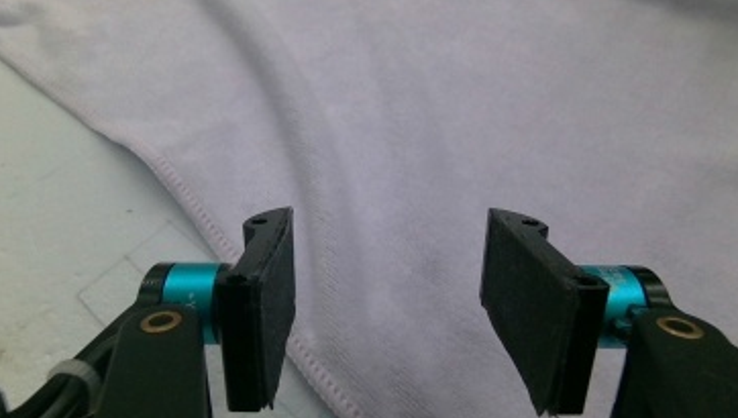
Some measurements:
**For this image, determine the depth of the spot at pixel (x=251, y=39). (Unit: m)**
Around 0.237 m

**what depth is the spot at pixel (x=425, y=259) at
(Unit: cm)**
Around 16.2 cm

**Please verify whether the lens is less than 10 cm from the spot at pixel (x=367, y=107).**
No

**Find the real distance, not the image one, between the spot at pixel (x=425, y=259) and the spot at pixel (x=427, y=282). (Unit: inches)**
Around 0.4 in

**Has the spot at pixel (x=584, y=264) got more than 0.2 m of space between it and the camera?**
No

